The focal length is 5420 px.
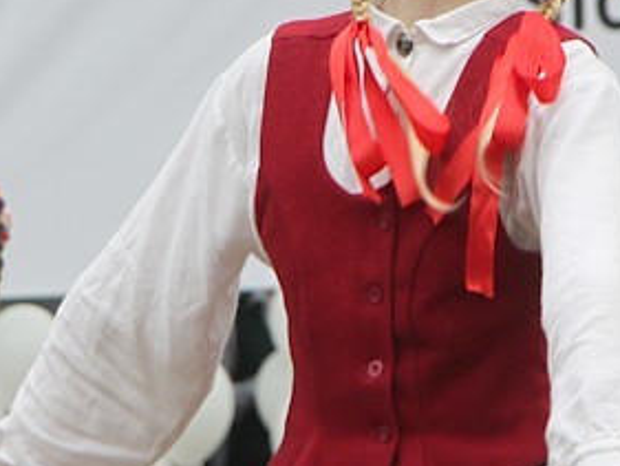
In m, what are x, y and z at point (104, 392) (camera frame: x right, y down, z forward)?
(-0.22, 0.17, 5.95)

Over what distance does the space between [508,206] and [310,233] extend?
0.73 ft

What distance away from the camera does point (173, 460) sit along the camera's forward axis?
13.0 metres

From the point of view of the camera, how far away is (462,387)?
556 centimetres

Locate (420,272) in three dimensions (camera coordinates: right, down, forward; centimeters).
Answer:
(11, 4, 554)

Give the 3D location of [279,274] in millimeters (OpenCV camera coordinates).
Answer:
(-33, 45, 5842)

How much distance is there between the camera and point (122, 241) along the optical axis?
597 cm

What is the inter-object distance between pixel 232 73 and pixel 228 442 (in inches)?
303

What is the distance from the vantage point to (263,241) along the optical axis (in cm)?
582

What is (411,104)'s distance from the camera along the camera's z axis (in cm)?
555

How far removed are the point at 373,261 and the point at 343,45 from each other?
30 centimetres

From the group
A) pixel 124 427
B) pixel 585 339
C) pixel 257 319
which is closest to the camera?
pixel 585 339

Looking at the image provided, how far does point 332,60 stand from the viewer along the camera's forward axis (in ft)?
18.9

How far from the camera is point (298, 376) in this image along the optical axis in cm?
584

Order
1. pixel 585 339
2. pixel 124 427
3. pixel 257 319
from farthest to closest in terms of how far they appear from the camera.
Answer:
pixel 257 319 → pixel 124 427 → pixel 585 339

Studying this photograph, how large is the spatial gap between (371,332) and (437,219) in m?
0.15

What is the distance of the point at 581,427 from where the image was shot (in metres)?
4.83

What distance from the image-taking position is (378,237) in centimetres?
558

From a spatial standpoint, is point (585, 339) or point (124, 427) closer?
point (585, 339)

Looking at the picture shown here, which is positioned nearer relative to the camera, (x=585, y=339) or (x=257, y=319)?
(x=585, y=339)

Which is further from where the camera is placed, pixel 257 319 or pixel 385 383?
pixel 257 319

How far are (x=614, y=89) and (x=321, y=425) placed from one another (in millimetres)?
490

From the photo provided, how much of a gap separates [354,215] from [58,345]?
51 centimetres
